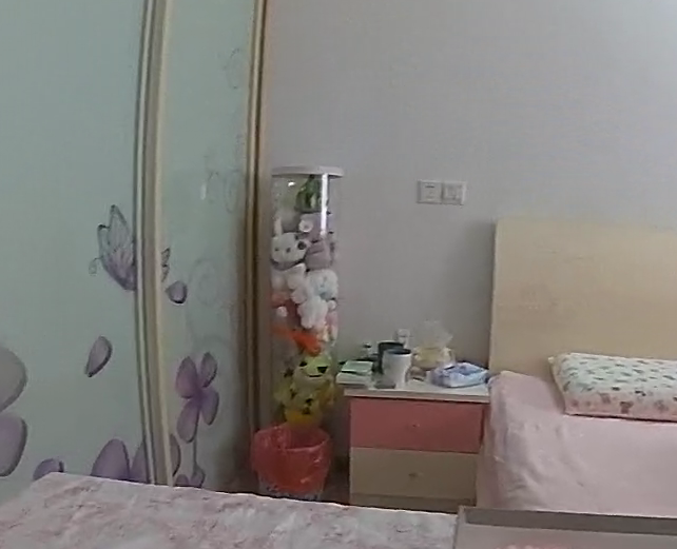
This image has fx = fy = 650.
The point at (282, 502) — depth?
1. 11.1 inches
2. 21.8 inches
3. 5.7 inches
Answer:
2
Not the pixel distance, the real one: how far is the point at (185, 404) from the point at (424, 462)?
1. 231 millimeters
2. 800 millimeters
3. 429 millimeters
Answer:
2
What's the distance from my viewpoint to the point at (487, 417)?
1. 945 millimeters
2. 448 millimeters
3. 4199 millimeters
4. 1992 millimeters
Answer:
4
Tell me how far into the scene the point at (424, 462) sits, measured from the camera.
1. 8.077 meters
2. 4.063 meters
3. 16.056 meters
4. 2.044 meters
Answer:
4
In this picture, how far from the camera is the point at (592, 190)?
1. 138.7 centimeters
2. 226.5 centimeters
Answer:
2
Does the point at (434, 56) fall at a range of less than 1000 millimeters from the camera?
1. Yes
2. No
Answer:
2
